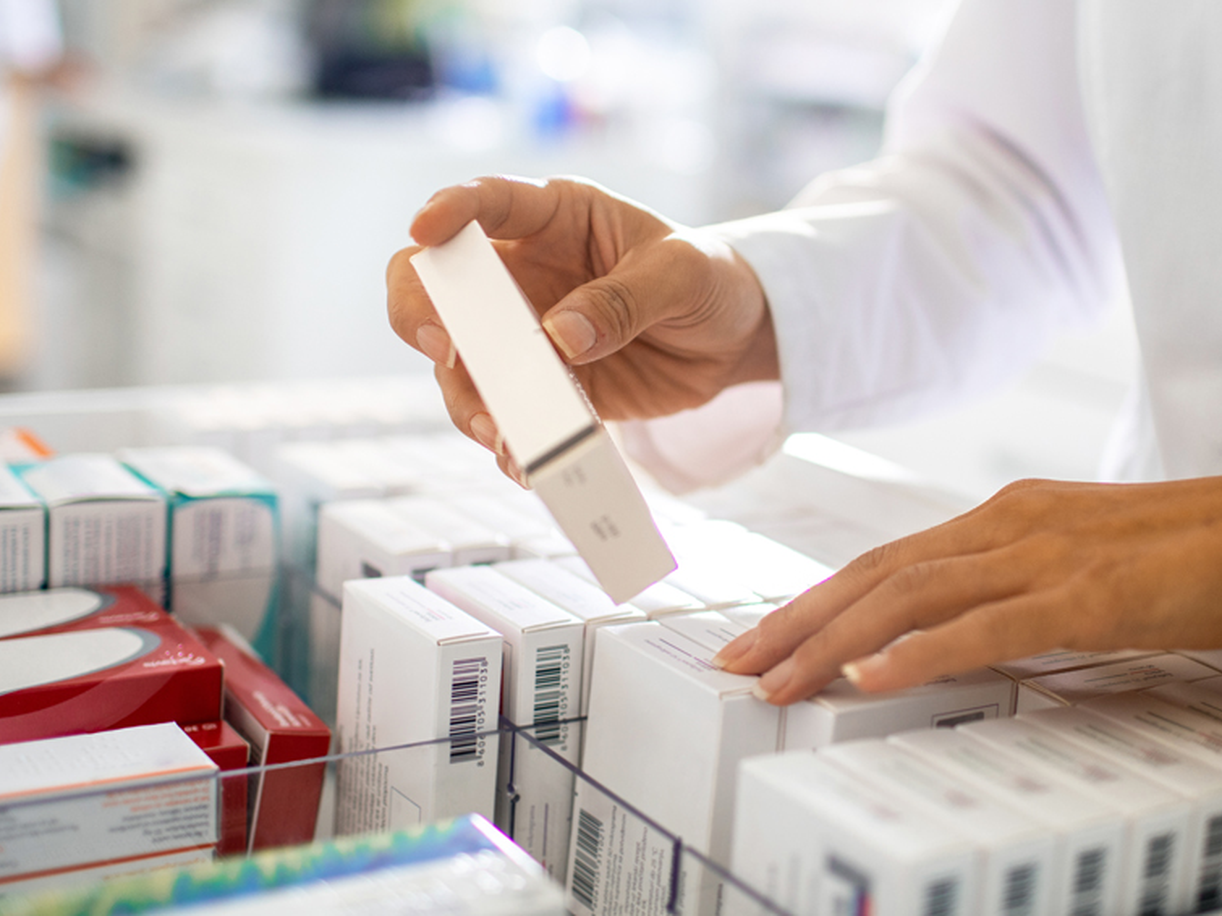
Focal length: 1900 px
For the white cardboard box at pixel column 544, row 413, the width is 25 mm.
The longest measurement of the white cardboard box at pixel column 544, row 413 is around 113 mm.
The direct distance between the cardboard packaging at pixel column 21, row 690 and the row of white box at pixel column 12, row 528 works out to 99 mm.
